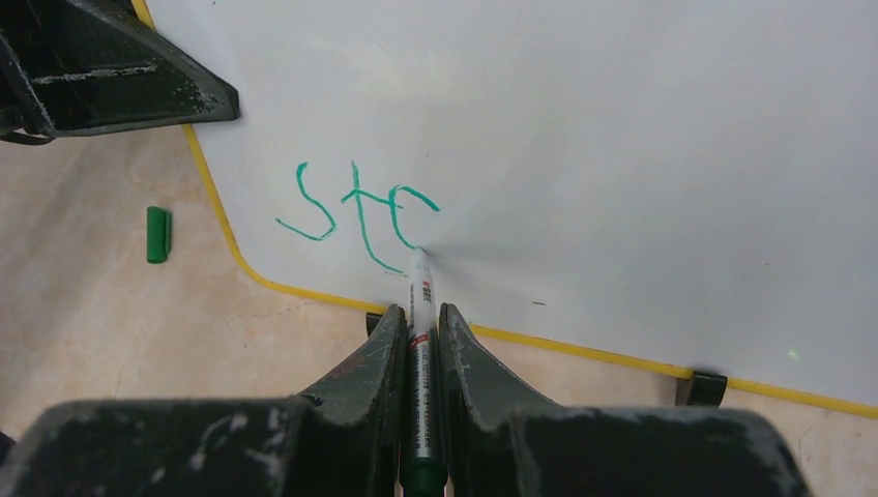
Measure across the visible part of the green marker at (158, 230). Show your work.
Real size ≈ 4.0 cm
Opposite edges: (157, 263), (159, 208)
Size in pixels = √((159 - 157)² + (263 - 208)²) = 55 px
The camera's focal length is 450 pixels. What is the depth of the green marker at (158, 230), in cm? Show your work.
Distance from the camera = focal length · real size / size in pixels = 450 · 4.0 / 55 = 32.7 cm
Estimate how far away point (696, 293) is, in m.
0.188
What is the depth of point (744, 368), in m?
0.204
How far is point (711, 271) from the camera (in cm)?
17.9
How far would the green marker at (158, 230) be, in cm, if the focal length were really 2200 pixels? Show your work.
Distance from the camera = focal length · real size / size in pixels = 2200 · 4.0 / 55 = 160.0 cm
